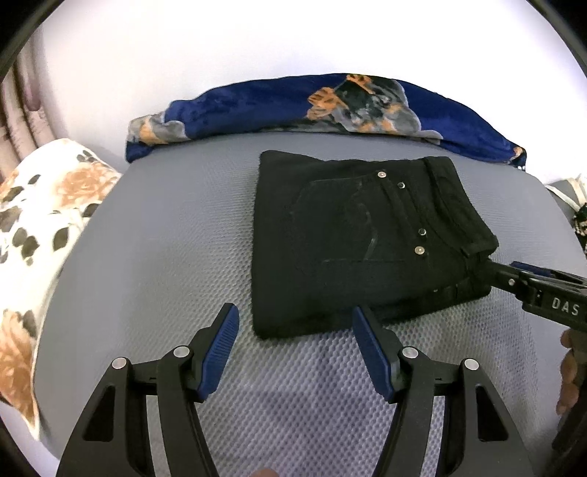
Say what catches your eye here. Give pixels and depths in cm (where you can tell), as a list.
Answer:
- black pants [352,242]: 19.8 cm
- floral pillow [40,220]

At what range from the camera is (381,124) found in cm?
36.2

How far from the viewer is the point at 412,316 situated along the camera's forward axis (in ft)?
0.590

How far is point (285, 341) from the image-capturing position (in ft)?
0.581

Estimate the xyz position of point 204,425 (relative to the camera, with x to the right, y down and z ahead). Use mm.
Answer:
(-73, 143, 131)

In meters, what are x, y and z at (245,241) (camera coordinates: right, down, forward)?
(-0.053, -0.008, 0.243)

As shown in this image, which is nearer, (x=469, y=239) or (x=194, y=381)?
(x=194, y=381)

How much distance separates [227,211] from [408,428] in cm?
27.7

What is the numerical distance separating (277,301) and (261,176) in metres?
0.148

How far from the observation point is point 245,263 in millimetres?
226

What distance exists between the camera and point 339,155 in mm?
347

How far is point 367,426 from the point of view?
130mm

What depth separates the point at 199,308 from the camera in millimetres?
195

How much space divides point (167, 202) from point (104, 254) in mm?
125

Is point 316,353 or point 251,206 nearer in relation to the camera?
point 316,353

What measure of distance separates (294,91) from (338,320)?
0.385 metres

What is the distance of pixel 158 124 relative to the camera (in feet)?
1.220

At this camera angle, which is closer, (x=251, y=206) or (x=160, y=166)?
(x=251, y=206)
